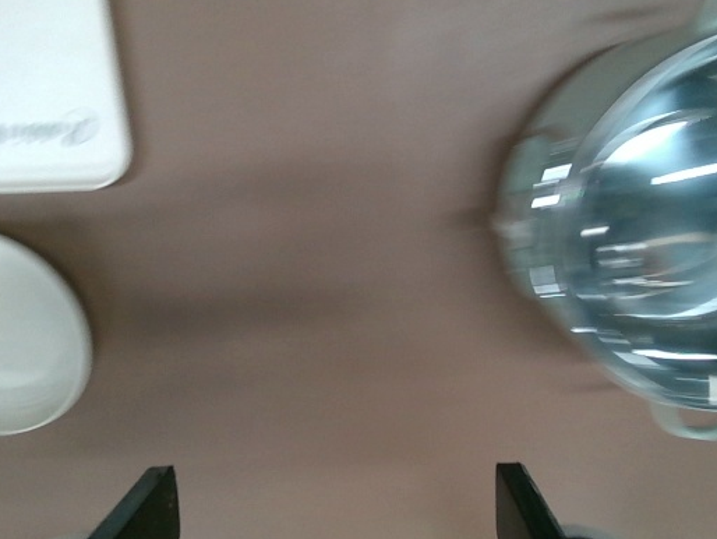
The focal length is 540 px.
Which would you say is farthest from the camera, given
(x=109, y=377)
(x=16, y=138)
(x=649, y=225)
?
(x=109, y=377)

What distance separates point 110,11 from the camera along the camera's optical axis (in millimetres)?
417

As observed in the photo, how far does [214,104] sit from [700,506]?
0.60 m

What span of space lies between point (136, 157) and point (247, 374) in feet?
0.70

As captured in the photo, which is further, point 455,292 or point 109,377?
point 109,377

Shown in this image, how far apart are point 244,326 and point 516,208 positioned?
0.26 meters

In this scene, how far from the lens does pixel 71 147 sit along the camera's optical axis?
446mm

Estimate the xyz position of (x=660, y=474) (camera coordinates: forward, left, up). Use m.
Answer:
(0.517, -0.298, -0.202)

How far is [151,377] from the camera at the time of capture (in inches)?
20.20

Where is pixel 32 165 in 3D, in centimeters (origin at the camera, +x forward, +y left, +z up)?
(45.2, 27.0, 8.6)

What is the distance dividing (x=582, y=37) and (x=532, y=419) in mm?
334

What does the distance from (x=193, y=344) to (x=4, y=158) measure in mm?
218

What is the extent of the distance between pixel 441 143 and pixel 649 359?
0.22 metres

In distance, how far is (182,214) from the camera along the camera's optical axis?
46.4 centimetres

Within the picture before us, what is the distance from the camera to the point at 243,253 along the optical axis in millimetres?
471

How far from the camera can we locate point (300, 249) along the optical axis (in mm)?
467

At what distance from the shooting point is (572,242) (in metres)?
0.33

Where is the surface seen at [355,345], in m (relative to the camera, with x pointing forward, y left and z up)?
(0.491, 0.003, -0.069)

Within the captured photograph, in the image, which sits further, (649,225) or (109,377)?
(109,377)

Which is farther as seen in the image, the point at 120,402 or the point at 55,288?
the point at 120,402

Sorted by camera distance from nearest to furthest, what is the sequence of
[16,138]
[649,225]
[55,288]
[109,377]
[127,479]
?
[649,225] → [16,138] → [55,288] → [109,377] → [127,479]

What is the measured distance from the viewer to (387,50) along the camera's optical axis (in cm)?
41.6

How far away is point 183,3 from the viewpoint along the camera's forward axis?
16.26 inches
